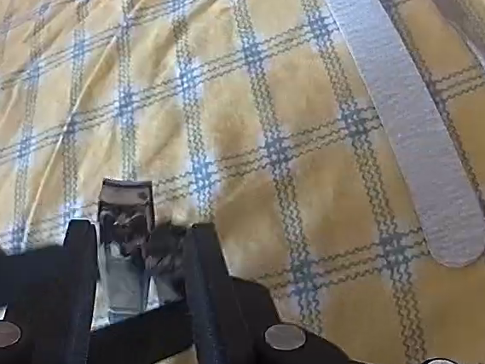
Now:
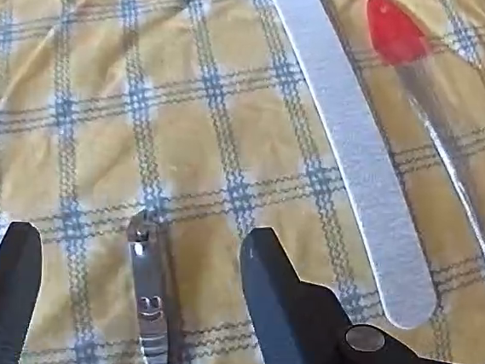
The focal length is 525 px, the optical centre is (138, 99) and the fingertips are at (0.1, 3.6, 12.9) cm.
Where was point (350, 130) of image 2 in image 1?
[383, 67]
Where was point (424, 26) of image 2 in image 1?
out of view
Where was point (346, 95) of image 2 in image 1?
[377, 33]
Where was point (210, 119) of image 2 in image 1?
[250, 84]
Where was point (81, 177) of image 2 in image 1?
[139, 158]
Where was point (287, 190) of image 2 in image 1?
[323, 136]
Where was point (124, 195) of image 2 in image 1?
[175, 168]
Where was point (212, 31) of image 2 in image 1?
[251, 4]
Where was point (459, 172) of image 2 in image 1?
out of view
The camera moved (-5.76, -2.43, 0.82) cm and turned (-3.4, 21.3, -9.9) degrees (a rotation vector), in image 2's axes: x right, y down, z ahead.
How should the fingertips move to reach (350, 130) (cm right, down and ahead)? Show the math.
Same point in image 1: (383, 67)
Lens distortion: large, but it has little effect on this depth
Without the rotation = (383, 67) rotated by (3.4, -21.3, 9.9) degrees = (178, 63)
Shift in x = 178 - 350 = -172 px
Pixels from centre = 178 - 138 = 40 px
Depth = (focal length * move right - pixels from centre * move ahead) / shift = (525 * (-5.76) - 40 * 0.82) / (-172) = (-3024 - 32.8) / (-172) = -3056.8 / (-172) = 17.8 cm
Right of the camera ~ 7.6 cm
Down from the camera ~ 1.1 cm
From the fingertips = (right, down, depth) - fingertips = (7.6, 1.1, 17.8) - (0.1, 3.6, 12.9) = (7.5, -2.5, 4.9) cm
Between the fingers? no
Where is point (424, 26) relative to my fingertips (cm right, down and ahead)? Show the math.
Same point in image 1: out of view, so can't triangulate
Depth ~ 20.5 cm
Right of the camera ~ 12.6 cm
Down from the camera ~ -3.2 cm
From the fingertips = (right, down, depth) - fingertips = (12.6, -3.2, 20.5) - (0.1, 3.6, 12.9) = (12.5, -6.8, 7.6) cm
Between the fingers? no
